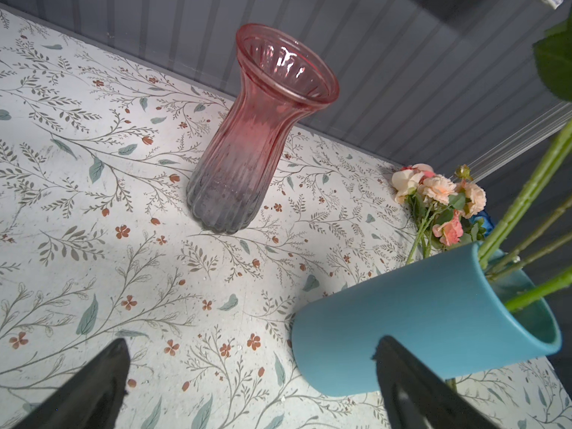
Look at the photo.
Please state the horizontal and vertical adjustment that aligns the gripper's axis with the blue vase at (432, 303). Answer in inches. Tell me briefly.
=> You'd move 4.9 inches to the right and 1.8 inches down.
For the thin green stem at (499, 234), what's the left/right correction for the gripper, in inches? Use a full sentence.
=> The lateral shift required before the jaws line up with the thin green stem at (499, 234) is 6.5 inches to the right.
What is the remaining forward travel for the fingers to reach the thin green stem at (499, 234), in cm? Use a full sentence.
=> Moving straight along its axis, the tool tip reaches the level of the thin green stem at (499, 234) after 7.9 centimeters.
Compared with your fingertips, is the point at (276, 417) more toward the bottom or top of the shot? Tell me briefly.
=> The point at (276, 417) is closer to the bottom edge than the fingertips.
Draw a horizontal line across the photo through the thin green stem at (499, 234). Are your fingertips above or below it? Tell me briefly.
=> The fingertips appear below the thin green stem at (499, 234) in the photo.
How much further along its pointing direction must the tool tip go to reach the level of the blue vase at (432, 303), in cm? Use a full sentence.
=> Projected onto the approach axis, the distance from the fingertips to the blue vase at (432, 303) comes to 6.5 centimeters.
